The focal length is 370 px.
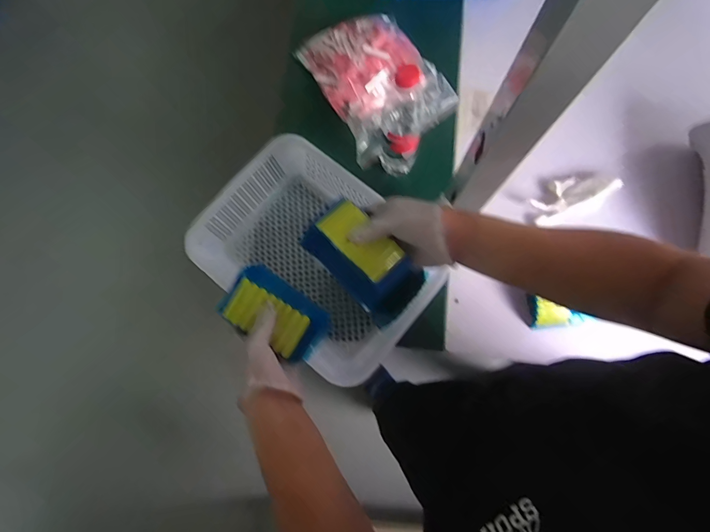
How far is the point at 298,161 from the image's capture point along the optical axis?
2.127 feet

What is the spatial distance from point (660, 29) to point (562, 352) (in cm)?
128.2

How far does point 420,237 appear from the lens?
1.288 feet

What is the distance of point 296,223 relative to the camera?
2.207 ft

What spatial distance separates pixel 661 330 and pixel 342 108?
59.4 centimetres

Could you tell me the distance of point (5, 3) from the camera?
1784 millimetres

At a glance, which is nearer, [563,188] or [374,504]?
[563,188]

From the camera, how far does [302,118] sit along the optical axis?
0.805 metres

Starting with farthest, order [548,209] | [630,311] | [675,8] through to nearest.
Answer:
[675,8] → [548,209] → [630,311]

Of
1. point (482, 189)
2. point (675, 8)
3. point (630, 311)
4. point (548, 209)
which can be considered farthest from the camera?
point (675, 8)

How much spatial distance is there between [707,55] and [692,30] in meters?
0.123

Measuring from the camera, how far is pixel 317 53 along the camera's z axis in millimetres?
702

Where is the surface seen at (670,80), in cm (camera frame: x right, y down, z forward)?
(115.1, -67.5, 135.6)

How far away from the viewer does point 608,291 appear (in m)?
0.351

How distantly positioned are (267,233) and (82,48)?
2.374 metres

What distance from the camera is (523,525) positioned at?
22.1 cm

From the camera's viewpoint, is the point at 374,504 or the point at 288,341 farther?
the point at 374,504

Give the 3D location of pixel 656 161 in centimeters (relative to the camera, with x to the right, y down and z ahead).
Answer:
(54.8, -19.0, 67.6)

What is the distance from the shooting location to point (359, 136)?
0.701 metres

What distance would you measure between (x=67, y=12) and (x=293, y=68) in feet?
7.153

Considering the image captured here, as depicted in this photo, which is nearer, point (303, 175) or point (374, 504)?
point (303, 175)

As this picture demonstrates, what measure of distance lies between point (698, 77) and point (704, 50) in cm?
11.4

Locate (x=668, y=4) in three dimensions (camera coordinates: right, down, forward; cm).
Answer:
(95.3, -79.4, 113.1)
